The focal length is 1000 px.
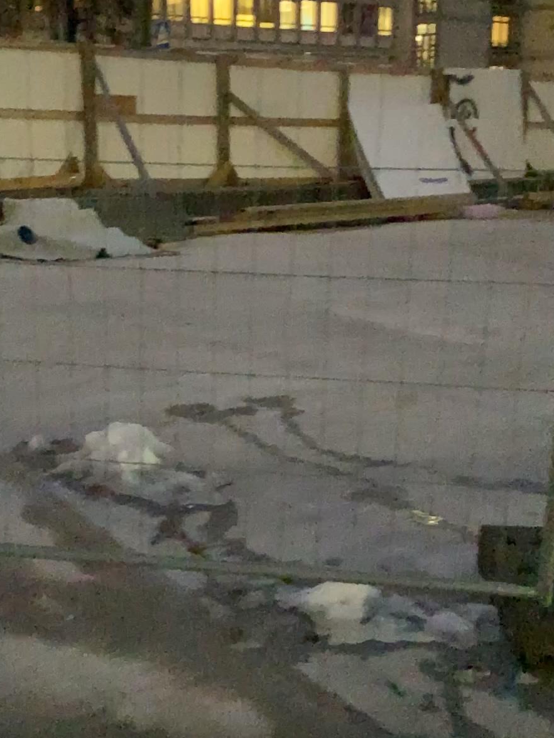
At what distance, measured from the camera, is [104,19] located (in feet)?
8.63

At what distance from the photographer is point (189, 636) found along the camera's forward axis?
291 centimetres

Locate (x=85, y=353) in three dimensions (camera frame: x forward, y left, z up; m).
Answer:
(2.88, 0.56, 0.04)

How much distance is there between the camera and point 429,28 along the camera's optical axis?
2555 millimetres

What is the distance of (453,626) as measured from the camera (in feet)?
9.87

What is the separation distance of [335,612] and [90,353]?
1068mm

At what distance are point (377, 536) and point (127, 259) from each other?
1.45 m

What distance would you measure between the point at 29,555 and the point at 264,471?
3.77 feet

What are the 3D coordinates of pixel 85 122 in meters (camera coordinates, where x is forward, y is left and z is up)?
(2.71, 0.52, 0.67)

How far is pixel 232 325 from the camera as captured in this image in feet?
9.15

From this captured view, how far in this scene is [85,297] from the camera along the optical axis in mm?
2827

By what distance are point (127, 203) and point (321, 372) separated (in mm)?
715

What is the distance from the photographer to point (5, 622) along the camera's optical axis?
293 centimetres

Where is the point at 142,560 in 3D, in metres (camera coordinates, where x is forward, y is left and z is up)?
(3.37, 0.46, -0.65)

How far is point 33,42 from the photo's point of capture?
2669 mm

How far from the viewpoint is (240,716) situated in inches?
99.1
